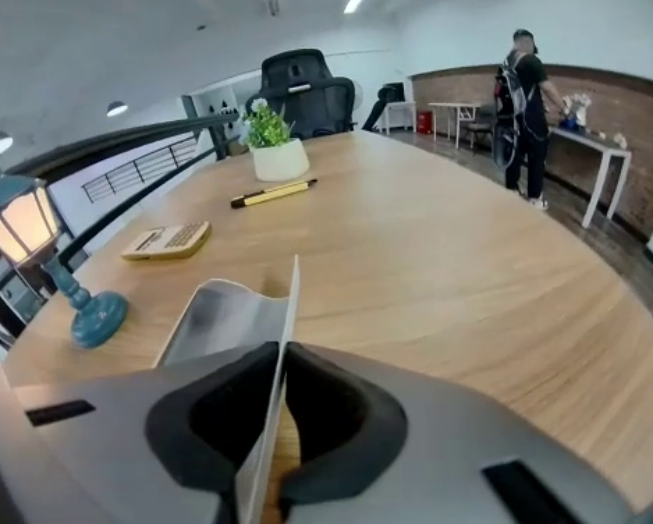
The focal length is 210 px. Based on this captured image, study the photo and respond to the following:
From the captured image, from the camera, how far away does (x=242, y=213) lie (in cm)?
32.1

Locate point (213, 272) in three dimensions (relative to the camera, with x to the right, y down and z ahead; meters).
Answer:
(-0.124, 0.014, 0.211)

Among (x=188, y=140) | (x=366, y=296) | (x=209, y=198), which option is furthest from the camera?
(x=188, y=140)

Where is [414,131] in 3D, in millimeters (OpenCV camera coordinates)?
(2370, -3248, 4729)

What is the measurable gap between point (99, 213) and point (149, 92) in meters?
4.473

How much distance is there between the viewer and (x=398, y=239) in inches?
8.68

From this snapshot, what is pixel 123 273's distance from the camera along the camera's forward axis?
0.736 ft

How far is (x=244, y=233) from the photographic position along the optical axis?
27.0 centimetres

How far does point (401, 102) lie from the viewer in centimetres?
430.4

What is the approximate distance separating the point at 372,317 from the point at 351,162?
1.369ft

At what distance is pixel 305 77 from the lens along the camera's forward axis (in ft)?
2.280

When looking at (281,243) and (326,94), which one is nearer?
(281,243)

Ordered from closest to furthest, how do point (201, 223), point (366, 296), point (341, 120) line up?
1. point (366, 296)
2. point (201, 223)
3. point (341, 120)

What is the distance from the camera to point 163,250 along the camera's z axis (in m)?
0.233

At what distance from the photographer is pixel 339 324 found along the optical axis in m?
0.152

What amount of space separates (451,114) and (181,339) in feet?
17.077

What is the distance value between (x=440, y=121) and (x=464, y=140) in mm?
822

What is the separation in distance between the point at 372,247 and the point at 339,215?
0.270 ft

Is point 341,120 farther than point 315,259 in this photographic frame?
Yes

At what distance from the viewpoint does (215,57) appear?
10.296 feet

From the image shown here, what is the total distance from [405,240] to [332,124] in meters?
0.936

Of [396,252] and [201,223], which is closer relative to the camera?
[396,252]

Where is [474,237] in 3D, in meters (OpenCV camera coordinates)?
(0.157, -0.022, 0.206)
